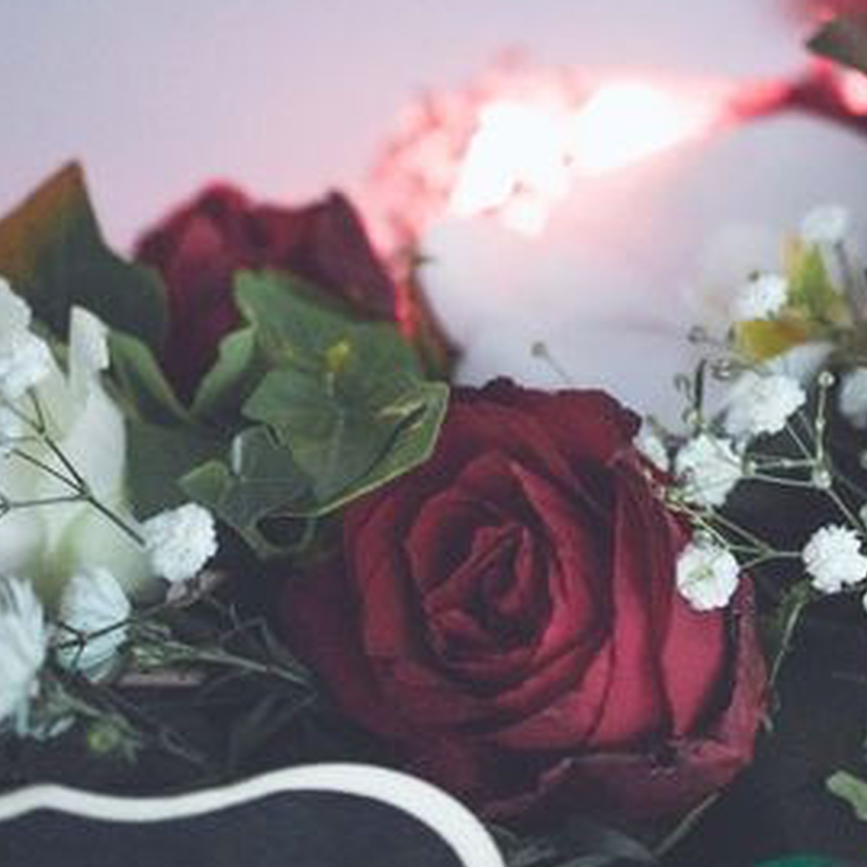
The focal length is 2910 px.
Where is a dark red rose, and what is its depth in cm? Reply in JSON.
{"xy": [534, 621], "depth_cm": 34.8}
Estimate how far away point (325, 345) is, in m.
0.382
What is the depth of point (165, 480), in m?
0.368
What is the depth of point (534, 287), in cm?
41.8
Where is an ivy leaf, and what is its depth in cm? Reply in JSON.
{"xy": [4, 248], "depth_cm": 40.1}
